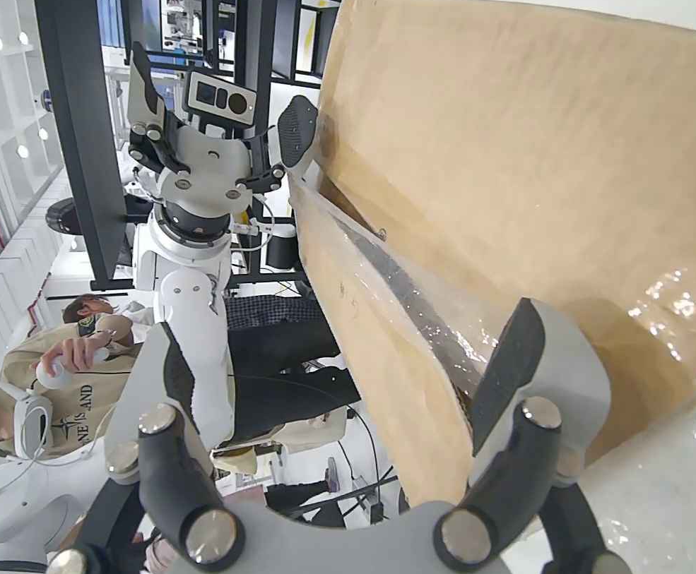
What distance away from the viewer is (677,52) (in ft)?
0.244

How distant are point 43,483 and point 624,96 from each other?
68.4 cm

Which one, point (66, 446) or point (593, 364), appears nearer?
point (593, 364)

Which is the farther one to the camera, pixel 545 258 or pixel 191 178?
pixel 191 178

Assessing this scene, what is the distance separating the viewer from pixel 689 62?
7.2 centimetres

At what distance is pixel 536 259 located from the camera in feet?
0.349

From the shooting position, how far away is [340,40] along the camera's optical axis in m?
0.240

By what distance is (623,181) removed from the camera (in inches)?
3.40

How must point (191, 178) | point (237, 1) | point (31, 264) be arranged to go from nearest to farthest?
point (191, 178) → point (237, 1) → point (31, 264)

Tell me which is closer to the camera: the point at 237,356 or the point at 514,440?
the point at 514,440

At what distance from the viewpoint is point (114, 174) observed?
81.3 cm

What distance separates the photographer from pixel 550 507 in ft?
0.232

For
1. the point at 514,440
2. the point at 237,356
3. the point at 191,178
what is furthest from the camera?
the point at 237,356

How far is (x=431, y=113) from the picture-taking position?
160 millimetres

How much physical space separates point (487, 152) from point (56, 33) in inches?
27.43

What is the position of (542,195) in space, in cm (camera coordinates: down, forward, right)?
(-2.9, 10.4, 6.2)

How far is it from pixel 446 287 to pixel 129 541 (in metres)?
0.129

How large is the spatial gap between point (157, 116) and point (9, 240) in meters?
5.939

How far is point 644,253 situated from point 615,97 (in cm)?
4.6

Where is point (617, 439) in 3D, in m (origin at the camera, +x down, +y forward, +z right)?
(0.040, 0.085, 0.071)

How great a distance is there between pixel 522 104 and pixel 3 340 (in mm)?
5842

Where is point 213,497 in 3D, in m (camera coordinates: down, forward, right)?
(0.039, 0.065, -0.025)

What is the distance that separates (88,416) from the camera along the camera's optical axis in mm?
816
